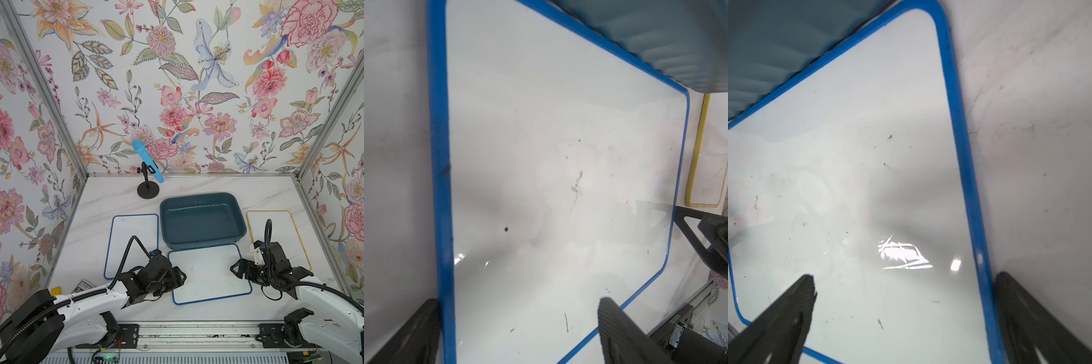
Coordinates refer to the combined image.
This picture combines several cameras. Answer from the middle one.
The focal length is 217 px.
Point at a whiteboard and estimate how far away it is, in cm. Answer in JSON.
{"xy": [549, 167], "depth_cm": 13.3}
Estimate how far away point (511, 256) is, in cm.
12.7
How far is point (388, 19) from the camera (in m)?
0.075
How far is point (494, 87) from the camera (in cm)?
10.3
